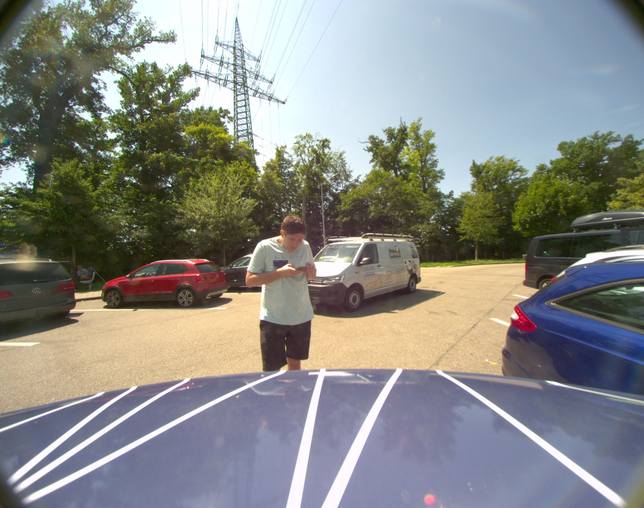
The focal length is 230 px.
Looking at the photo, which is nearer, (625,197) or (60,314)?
(60,314)

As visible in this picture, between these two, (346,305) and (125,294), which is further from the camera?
(125,294)

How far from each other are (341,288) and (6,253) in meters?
24.6

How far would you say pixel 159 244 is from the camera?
19.5 metres

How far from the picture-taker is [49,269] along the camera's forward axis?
5582 millimetres

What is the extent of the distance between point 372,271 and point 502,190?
45949mm

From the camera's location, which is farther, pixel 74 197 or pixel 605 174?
pixel 605 174

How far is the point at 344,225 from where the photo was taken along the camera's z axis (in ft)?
86.4

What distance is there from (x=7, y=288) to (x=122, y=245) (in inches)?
633

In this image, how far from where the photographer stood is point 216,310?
7.08m

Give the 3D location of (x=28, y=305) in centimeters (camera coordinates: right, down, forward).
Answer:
(-662, 110, 509)

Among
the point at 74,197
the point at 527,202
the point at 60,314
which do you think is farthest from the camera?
the point at 527,202

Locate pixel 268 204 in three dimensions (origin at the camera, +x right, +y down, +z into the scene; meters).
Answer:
(-5.79, -5.48, 23.87)

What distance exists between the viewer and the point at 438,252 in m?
37.4

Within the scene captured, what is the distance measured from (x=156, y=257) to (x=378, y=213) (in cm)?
2301

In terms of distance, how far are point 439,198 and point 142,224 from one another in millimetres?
38069

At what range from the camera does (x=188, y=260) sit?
20967mm

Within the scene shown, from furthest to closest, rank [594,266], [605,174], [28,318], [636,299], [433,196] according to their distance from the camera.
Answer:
[605,174] → [433,196] → [28,318] → [594,266] → [636,299]

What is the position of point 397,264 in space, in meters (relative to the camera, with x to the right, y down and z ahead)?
(2.43, 0.27, 7.40)

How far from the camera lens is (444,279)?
12.9 metres

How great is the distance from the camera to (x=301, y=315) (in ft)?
6.52

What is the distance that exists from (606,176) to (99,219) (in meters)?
76.8

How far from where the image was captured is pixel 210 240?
53.7ft
